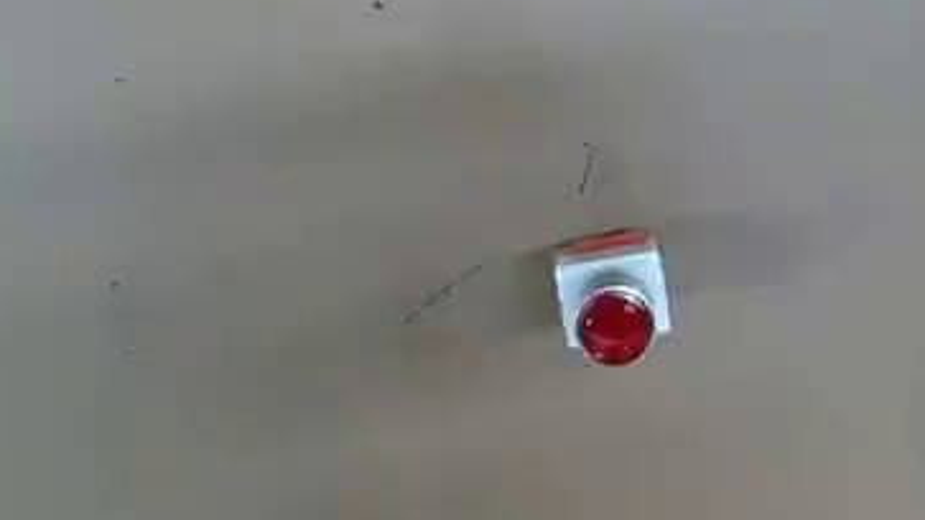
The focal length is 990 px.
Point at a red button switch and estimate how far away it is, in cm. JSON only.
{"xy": [615, 319], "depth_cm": 32.1}
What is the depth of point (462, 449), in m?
0.402
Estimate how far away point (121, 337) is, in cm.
39.1
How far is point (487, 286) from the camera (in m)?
0.383
